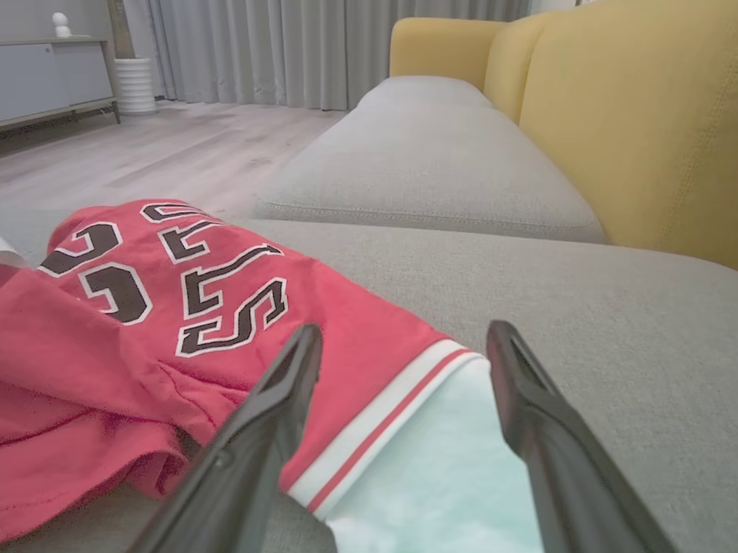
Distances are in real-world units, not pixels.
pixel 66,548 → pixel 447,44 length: 2838 mm
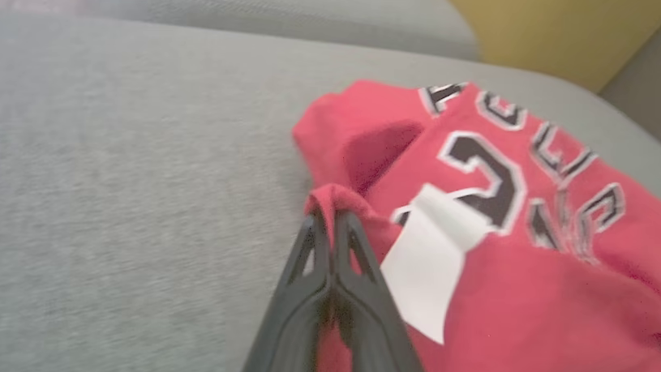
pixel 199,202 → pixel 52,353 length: 76 mm
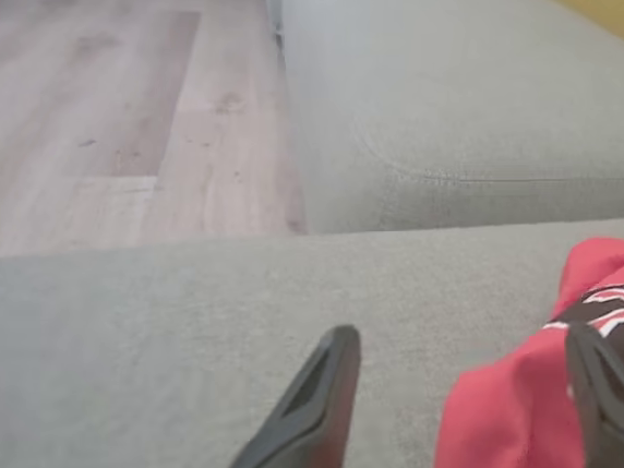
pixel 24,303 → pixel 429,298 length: 181 mm
